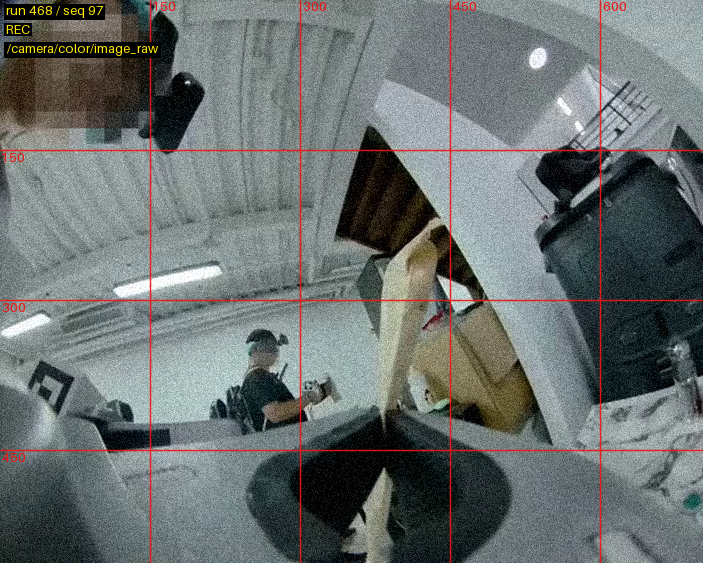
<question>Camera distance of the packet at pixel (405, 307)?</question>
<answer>9 cm</answer>
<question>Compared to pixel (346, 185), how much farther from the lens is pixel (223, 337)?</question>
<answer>97 cm</answer>
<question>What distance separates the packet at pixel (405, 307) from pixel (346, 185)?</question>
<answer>200 cm</answer>
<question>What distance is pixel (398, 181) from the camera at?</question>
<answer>195 cm</answer>
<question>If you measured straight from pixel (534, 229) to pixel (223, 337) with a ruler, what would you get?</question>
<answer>369 cm</answer>
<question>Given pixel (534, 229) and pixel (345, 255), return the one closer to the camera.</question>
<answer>pixel (534, 229)</answer>
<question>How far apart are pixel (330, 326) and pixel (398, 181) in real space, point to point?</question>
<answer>229 cm</answer>
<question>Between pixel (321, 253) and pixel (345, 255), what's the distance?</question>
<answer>47 cm</answer>
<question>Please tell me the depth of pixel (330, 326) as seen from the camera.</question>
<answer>332 cm</answer>
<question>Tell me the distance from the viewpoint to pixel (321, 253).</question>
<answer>266 cm</answer>
